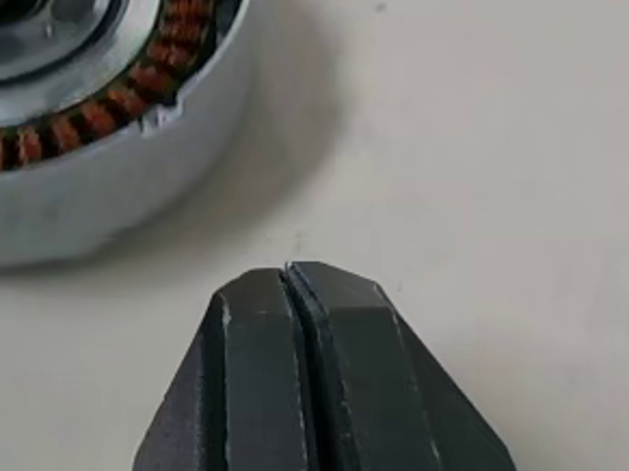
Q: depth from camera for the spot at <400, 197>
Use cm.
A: 16.0 centimetres
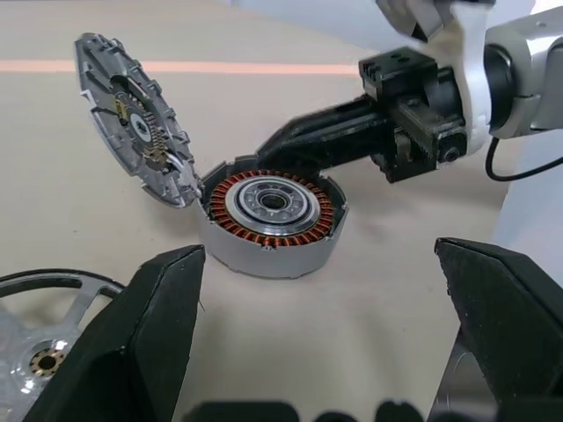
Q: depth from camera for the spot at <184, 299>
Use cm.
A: 8.5 centimetres
